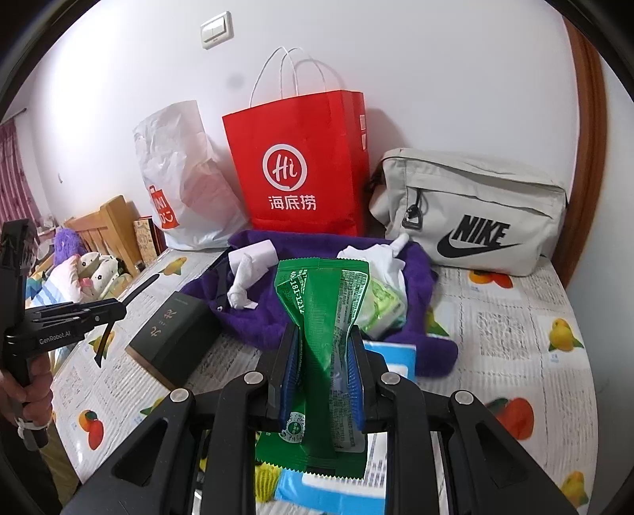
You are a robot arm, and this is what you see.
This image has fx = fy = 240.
Query: How far from the camera would you say point (312, 210) is in centimeters? Round it. Tell me briefly.
Result: The camera depth at point (312, 210) is 42 cm.
Query: What's the z-distance of point (154, 377) from the camera in centimeters? Round it. Tell me briefly.
Result: Point (154, 377) lies at roughly 21 cm from the camera.
Query: Distance between point (468, 152) and point (312, 210) please
In centimeters, please. Round it. Tell me briefly.
Result: distance from point (468, 152) to point (312, 210) is roughly 32 cm
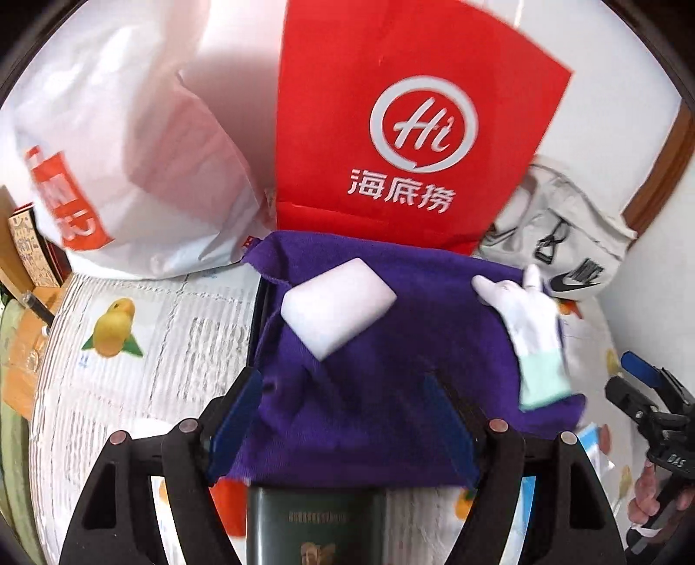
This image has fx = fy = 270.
Query: How far from the camera would you say point (393, 288) is in centimeters? Round it. Tell me briefly.
Result: The camera depth at point (393, 288) is 27 cm.
Query: What's the z-distance of point (185, 390) from the camera in centimeters? Round it. Tell me briefly.
Result: Point (185, 390) lies at roughly 18 cm from the camera.
Query: Distance between point (383, 420) and point (309, 367) please
In centimeters, please. Round it. Tell me briefly.
Result: distance from point (383, 420) to point (309, 367) is roughly 7 cm
